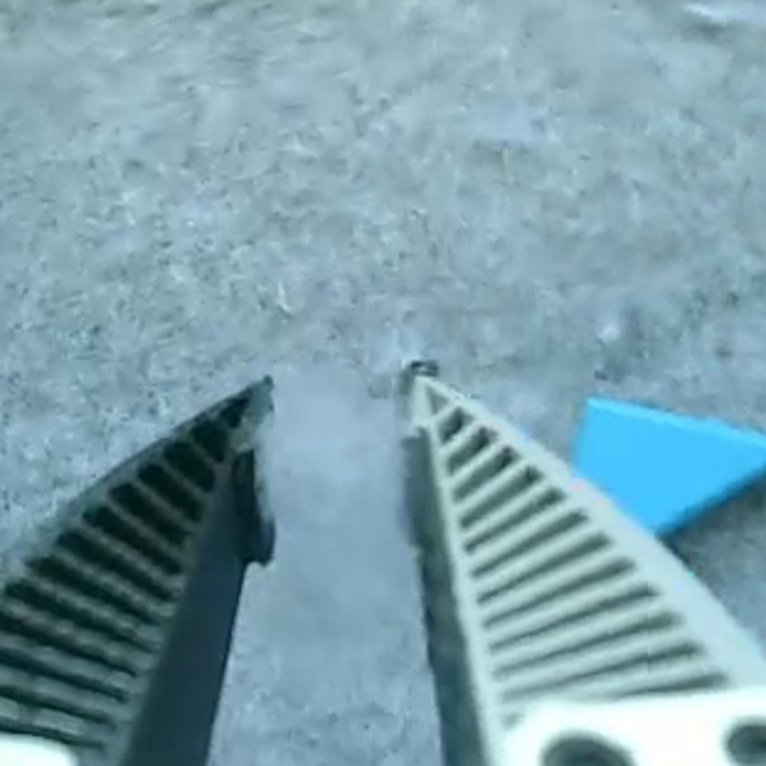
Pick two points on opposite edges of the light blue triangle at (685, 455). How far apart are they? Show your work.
Real size ~ 1.8 cm
Opposite edges: (671, 530), (693, 416)
Size in the image = sqrt((693 - 671)**2 + (530 - 416)**2) = 116 px
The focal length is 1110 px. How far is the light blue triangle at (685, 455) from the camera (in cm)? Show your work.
Depth = focal length * real size / size in the image = 1110 * 1.8 / 116 = 17.2 cm
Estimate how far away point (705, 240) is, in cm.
19.1
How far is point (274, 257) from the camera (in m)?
0.222
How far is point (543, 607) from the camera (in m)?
0.091
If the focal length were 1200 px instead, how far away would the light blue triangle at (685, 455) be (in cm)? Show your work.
Depth = focal length * real size / size in the image = 1200 * 1.8 / 116 = 18.6 cm
